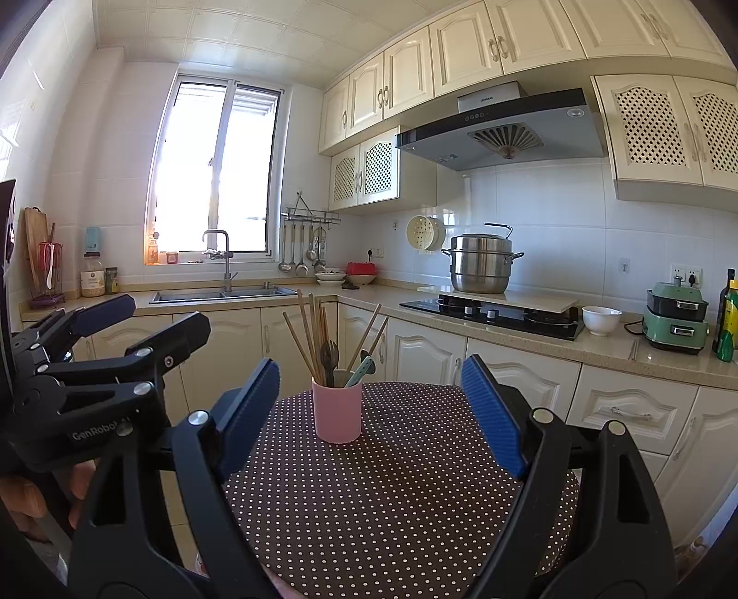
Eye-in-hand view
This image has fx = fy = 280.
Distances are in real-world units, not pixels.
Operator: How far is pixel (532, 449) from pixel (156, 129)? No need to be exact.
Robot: 7 feet
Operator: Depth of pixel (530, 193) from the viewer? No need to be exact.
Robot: 4 feet
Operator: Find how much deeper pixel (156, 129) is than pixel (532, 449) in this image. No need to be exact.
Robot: 4 feet
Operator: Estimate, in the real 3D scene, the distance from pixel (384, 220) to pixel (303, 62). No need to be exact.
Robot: 4 feet
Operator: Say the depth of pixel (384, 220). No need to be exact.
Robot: 7 feet
